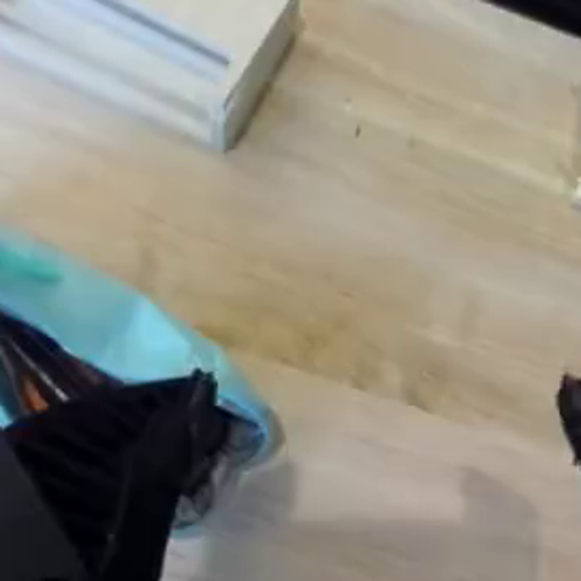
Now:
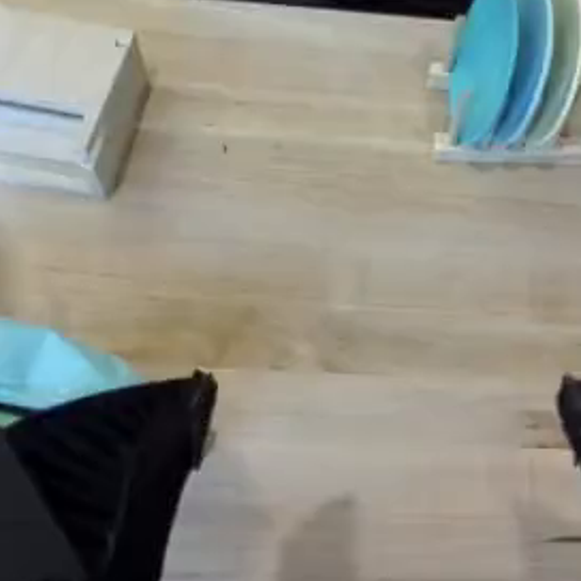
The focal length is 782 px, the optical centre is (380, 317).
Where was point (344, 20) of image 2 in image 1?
[513, 24]
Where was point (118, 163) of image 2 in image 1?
[244, 117]
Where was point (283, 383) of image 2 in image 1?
[362, 404]
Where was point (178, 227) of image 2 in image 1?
[291, 205]
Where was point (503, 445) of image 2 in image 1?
[571, 529]
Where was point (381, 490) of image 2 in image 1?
[437, 545]
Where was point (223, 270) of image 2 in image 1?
[327, 264]
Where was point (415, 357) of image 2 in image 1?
[504, 412]
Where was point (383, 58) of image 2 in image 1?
[543, 78]
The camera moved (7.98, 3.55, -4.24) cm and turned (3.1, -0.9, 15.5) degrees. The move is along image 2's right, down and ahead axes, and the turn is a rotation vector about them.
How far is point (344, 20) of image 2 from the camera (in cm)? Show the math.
Same point in image 1: (513, 24)
Lens distortion: small
Corrected for the turn = (513, 24) rotated by (-3.1, 0.9, -15.5) degrees = (447, 44)
Parallax in x = 447 - 344 = 103 px
Pixels from centre = 447 - 380 = 67 px
Depth = (focal length * move right - pixels from centre * move ahead) / parallax = (782 * 7.98 - 67 * (-4.24)) / 103 = (6240.36 - (-284.08)) / 103 = 6524.44 / 103 = 63.3 cm
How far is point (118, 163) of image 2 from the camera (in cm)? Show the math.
Same point in image 1: (244, 117)
Lens distortion: small
Corrected for the turn = (244, 117) rotated by (-3.1, 0.9, -15.5) degrees = (216, 203)
Parallax in x = 216 - 118 = 98 px
Pixels from centre = 216 - 380 = -164 px
Depth = (focal length * move right - pixels from centre * move ahead) / parallax = (782 * 7.98 - (-164) * (-4.24)) / 98 = (6240.36 - 695.36) / 98 = 5545 / 98 = 56.6 cm
